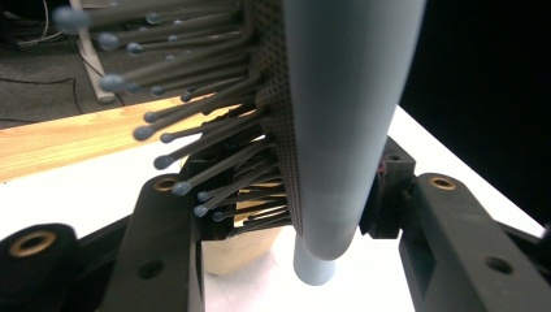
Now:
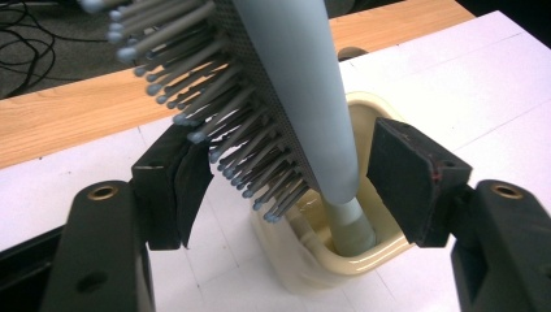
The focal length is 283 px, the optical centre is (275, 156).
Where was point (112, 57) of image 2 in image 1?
[52, 99]
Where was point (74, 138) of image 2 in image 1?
[34, 168]
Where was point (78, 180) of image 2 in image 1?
[40, 199]
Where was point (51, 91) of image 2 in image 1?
[12, 130]
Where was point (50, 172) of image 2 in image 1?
[13, 193]
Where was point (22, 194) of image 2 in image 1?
out of view
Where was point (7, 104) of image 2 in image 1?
out of view
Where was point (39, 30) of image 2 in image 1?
out of view
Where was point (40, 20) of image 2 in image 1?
out of view
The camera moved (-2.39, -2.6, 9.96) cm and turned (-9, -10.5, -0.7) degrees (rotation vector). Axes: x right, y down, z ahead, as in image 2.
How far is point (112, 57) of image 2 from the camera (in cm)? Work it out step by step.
In image 1: (52, 99)
Lens distortion: small
With the camera's turn undone = (52, 99) rotated by (9, 10.5, 0.7) degrees = (120, 58)
Disparity in x = 120 - 112 = 8 px, too small to triangulate
Estimated depth: about 121.7 cm
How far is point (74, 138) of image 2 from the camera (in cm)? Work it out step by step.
In image 1: (34, 168)
Lens distortion: small
With the camera's turn undone = (34, 168) rotated by (9, 10.5, 0.7) degrees = (111, 122)
Disparity in x = 111 - 74 = 37 px
Pixels from centre = 111 - 275 = -164 px
Depth = (focal length * move right - pixels from centre * move ahead) / disparity = (283 * (-2.39) - (-164) * 9.96) / 37 = (-676.37 - (-1633.44)) / 37 = 957.07 / 37 = 25.9 cm
